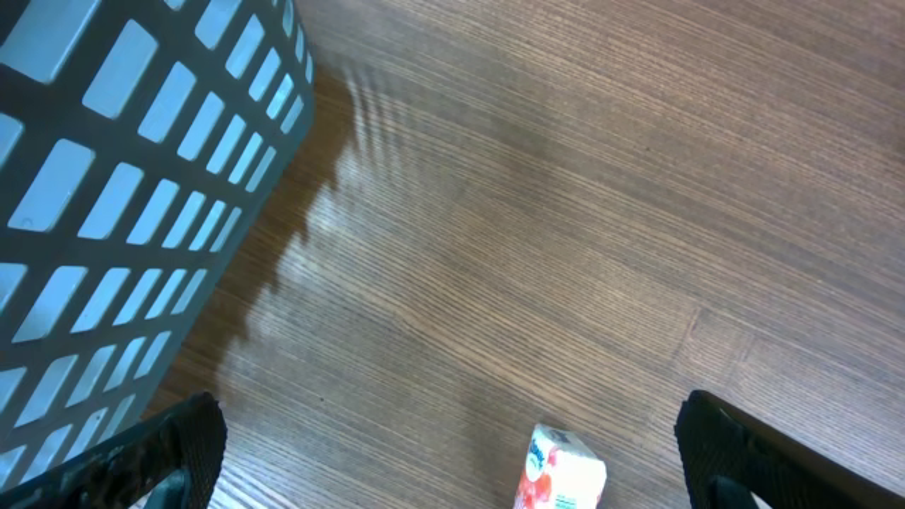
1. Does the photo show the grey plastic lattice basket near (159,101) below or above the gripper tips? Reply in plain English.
The grey plastic lattice basket near (159,101) appears above the gripper tips in the photo.
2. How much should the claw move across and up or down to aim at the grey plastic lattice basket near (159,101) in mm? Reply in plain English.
92 mm left and 53 mm up in the gripper's frame.
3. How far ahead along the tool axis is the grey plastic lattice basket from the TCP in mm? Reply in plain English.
The grey plastic lattice basket is 79 mm ahead.
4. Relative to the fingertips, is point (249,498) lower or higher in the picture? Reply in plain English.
Point (249,498) is lower in the picture.
